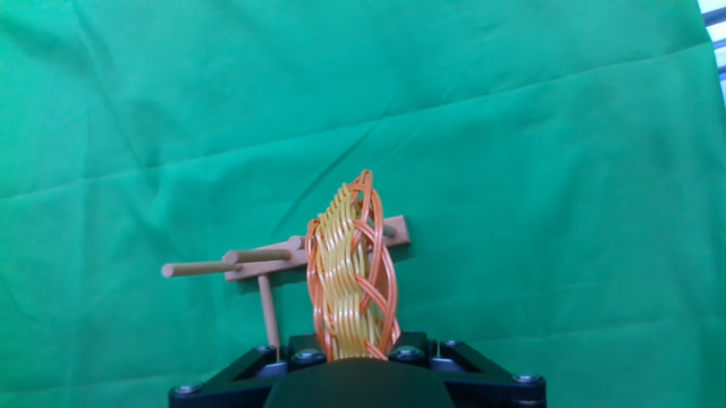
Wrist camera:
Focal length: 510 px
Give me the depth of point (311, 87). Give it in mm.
425 millimeters.
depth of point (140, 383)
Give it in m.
0.445 meters.
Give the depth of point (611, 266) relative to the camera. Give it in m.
0.359 meters.
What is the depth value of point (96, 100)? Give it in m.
0.474 meters.
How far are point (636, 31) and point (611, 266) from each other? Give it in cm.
16.8 centimeters.
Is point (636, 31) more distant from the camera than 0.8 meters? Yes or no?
No.
